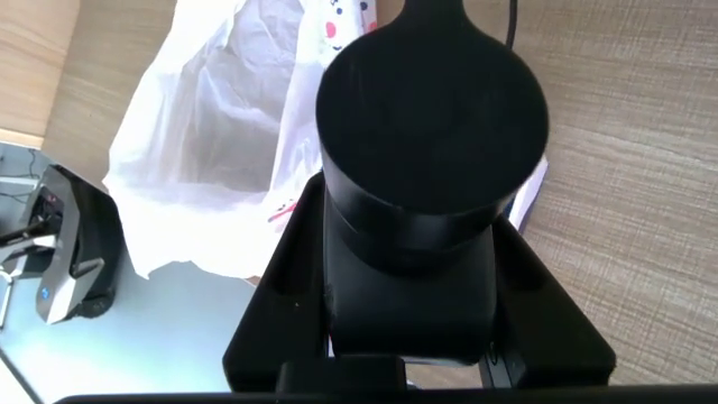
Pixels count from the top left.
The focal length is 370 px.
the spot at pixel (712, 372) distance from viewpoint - 0.196 meters
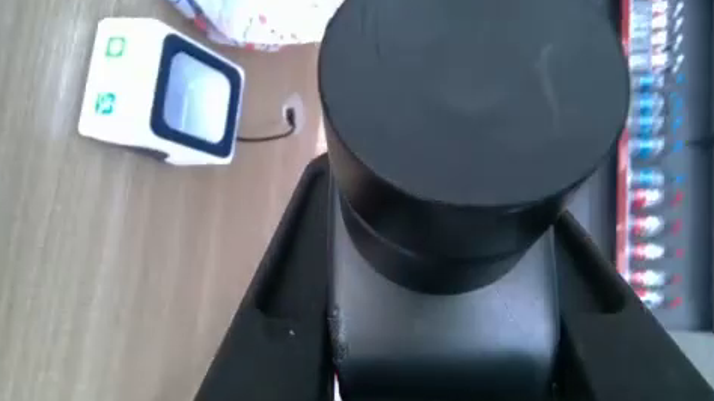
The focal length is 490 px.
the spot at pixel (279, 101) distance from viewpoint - 0.655 meters
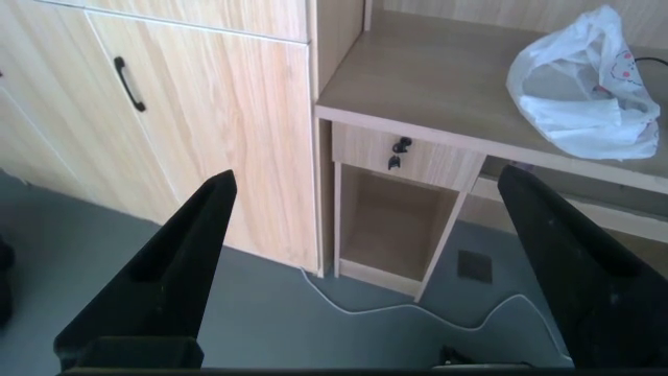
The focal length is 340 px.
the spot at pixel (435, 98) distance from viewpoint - 0.626 meters
